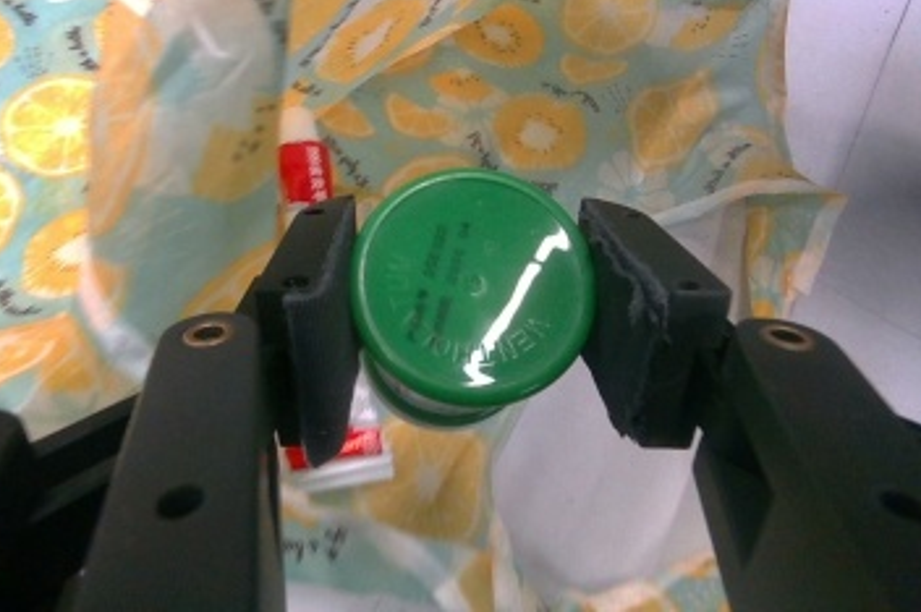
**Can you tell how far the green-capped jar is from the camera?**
9.9 cm

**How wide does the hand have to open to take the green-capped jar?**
4.4 cm

